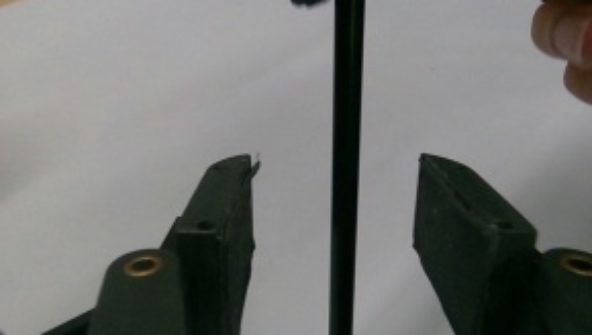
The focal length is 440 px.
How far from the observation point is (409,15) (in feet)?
1.173

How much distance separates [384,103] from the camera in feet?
0.933

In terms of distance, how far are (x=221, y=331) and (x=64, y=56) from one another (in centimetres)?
30.4

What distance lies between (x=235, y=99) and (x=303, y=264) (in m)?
0.127

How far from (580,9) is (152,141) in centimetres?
21.5

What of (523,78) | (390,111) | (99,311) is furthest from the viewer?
(523,78)

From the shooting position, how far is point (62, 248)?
21.0 centimetres

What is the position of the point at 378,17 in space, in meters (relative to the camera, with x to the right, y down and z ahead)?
(0.066, -0.121, 0.356)

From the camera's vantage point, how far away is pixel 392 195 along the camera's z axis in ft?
0.768

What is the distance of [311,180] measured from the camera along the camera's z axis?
9.45 inches

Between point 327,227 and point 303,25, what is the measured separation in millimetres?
190

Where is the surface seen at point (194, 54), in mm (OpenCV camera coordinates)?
(-73, -82, 319)

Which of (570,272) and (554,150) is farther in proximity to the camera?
(554,150)

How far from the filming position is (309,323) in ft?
0.614

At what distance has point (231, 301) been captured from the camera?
0.262ft

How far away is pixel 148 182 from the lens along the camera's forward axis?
23.8 cm

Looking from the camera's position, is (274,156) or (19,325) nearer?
(19,325)
